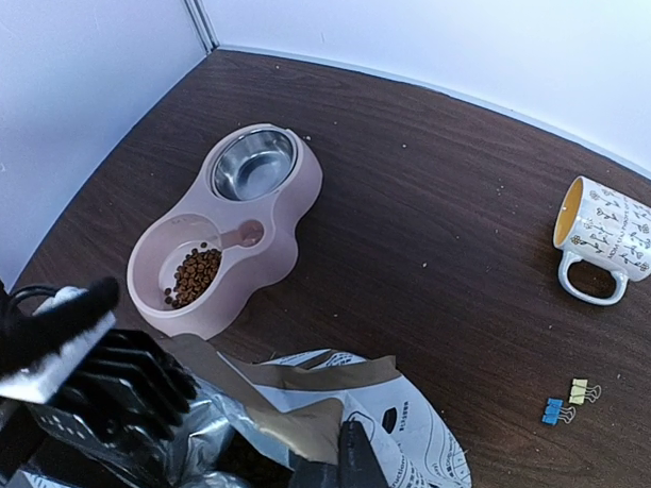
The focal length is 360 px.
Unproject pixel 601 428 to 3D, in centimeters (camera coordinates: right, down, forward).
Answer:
(28.9, 19.6, 26.6)

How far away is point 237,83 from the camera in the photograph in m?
0.61

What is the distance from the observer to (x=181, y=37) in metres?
0.66

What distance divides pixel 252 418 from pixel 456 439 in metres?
0.29

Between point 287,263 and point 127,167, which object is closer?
point 287,263

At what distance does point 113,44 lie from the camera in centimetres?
53.4

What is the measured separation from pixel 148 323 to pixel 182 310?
0.317 ft

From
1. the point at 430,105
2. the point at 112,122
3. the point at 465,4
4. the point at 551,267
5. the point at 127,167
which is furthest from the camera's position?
the point at 112,122

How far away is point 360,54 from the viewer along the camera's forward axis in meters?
0.57

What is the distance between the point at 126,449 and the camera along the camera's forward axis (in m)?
0.06

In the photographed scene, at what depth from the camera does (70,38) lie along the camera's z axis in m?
0.46

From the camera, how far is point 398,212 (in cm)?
42.7

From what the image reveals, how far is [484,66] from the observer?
0.46 metres

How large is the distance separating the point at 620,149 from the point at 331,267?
0.48m

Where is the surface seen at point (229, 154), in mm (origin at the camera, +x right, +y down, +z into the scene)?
(-130, -120, 464)

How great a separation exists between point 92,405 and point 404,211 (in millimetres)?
399

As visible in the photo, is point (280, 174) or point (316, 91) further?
point (316, 91)

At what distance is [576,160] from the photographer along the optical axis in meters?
0.42

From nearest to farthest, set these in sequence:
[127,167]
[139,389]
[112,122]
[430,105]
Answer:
[139,389] → [430,105] → [127,167] → [112,122]

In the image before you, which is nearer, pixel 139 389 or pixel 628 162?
pixel 139 389

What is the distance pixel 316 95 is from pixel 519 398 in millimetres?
517

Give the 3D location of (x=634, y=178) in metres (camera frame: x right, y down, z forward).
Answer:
(0.462, -0.098, 0.395)

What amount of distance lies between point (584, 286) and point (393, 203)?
0.26 meters
